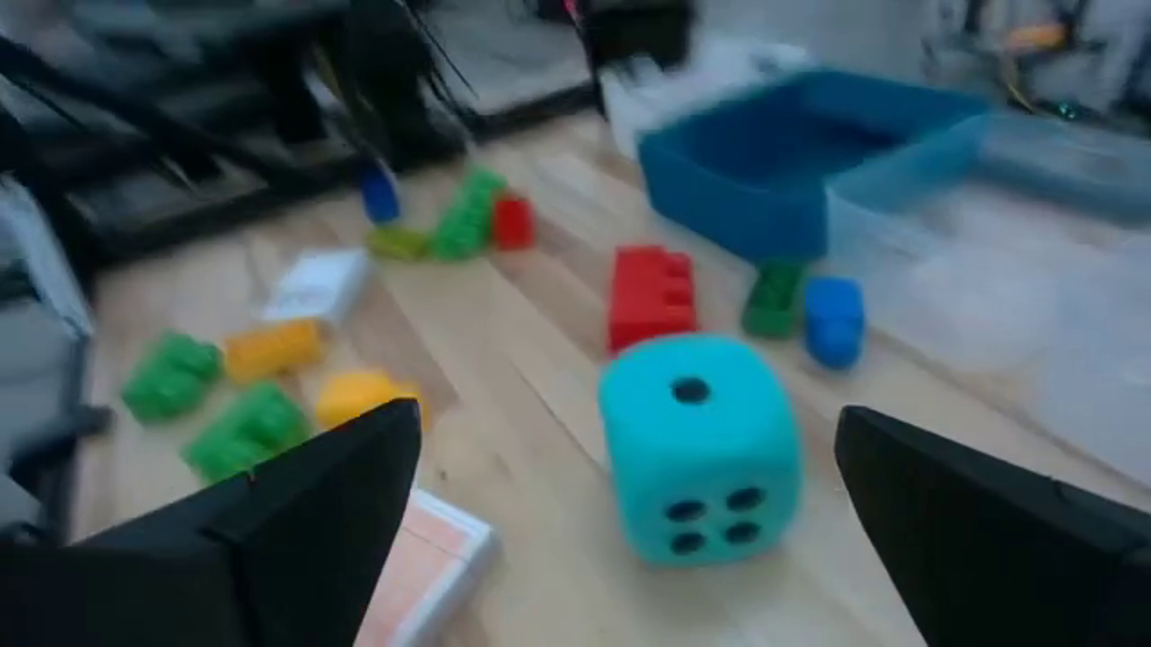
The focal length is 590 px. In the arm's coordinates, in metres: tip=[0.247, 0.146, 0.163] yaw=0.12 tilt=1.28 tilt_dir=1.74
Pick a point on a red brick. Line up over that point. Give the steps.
Red brick: pixel (648, 297)
Where the gripper would land: below the image
Offset right in the image ≈ 0.013 m
Offset up in the image ≈ 0.254 m
Image right, in the arm's axes = (cos(yaw), sin(yaw)) = (cos(0.12), sin(0.12)) = (0.993, 0.120)
Image up, in the arm's axes = (-sin(yaw), cos(yaw)) = (-0.120, 0.993)
Move = offset right × image right + offset up × image up = 0.013 × (0.993, 0.120) + 0.254 × (-0.120, 0.993) = (-0.018, 0.254) m
New position = tip + move = (0.247, 0.146) + (-0.018, 0.254) = (0.229, 0.400) m
Distance to move = √((-0.018)² + 0.254²) = 0.255 m
Lined up before moving (within 0.02 m)? 0.255 ≥ 0.02, so no
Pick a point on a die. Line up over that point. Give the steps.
Die: pixel (700, 443)
Where the gripper would land: below the image
Offset right in the image ≈ 0.021 m
Offset up in the image ≈ 0.084 m
Image right, in the arm's axes = (cos(yaw), sin(yaw)) = (cos(0.12), sin(0.12)) = (0.993, 0.120)
Image up, in the arm's axes = (-sin(yaw), cos(yaw)) = (-0.120, 0.993)
Move = offset right × image right + offset up × image up = 0.021 × (0.993, 0.120) + 0.084 × (-0.120, 0.993) = (0.011, 0.086) m
New position = tip + move = (0.247, 0.146) + (0.011, 0.086) = (0.258, 0.232) m
Distance to move = √(0.011² + 0.086²) = 0.087 m
Lined up before moving (within 0.02 m)? 0.087 ≥ 0.02, so no
